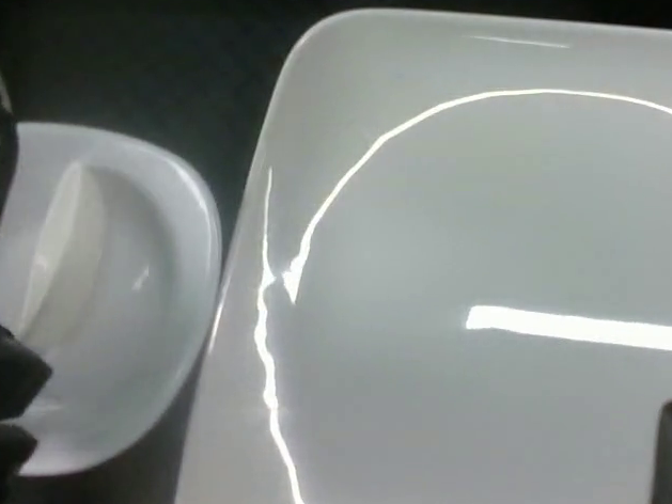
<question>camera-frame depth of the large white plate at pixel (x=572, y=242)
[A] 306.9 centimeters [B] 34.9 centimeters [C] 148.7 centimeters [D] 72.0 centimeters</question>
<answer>[B] 34.9 centimeters</answer>
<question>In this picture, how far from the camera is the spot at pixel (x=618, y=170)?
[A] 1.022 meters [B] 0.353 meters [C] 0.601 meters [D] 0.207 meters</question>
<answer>[B] 0.353 meters</answer>
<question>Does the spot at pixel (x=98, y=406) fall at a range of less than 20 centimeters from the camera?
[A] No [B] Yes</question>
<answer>[A] No</answer>
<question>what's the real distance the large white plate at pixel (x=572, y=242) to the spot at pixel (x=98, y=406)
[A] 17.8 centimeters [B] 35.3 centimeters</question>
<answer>[A] 17.8 centimeters</answer>
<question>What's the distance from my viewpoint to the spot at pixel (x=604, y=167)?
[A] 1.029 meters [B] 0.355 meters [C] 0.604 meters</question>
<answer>[B] 0.355 meters</answer>
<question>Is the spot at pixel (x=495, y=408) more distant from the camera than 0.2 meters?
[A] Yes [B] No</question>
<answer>[A] Yes</answer>
